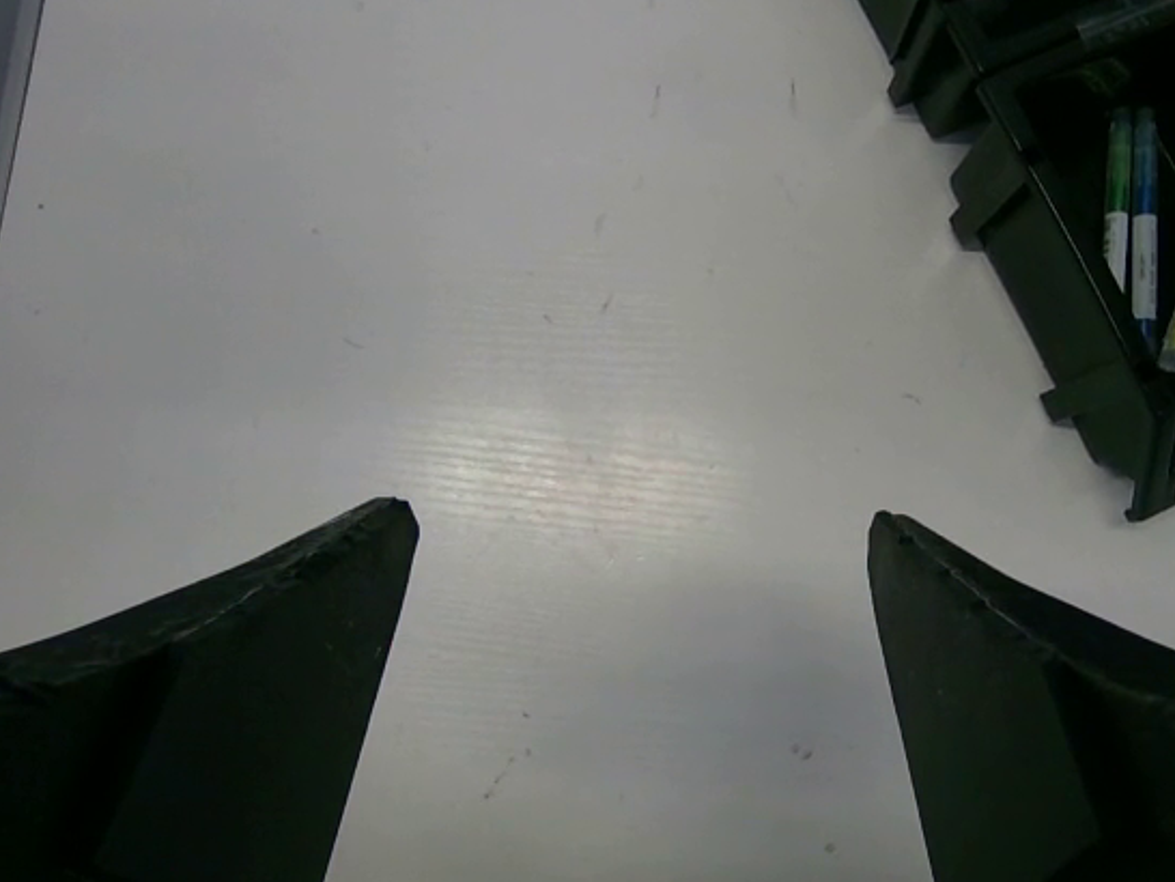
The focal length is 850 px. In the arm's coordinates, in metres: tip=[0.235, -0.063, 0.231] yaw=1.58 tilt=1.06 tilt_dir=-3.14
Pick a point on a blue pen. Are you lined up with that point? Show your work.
Blue pen: at (1145, 132)
Spot straight below the gripper: (650, 558)
Error right in the picture ≈ 0.223 m
Error up in the picture ≈ 0.194 m
Picture right, in the arm's axes = (cos(yaw), sin(yaw)) = (cos(1.58), sin(1.58)) = (-0.009, 1.000)
Picture up, in the arm's axes = (-sin(yaw), cos(yaw)) = (-1.000, -0.009)
Move = error right · picture right + error up · picture up = 0.223 · (-0.009, 1.000) + 0.194 · (-1.000, -0.009) = (-0.196, 0.221) m
New position = tip + move = (0.235, -0.063) + (-0.196, 0.221) = (0.039, 0.158) m
Distance to move = √((-0.196)² + 0.221²) = 0.295 m
Lined up (within 0.02 m)? 0.295 ≥ 0.02, so no
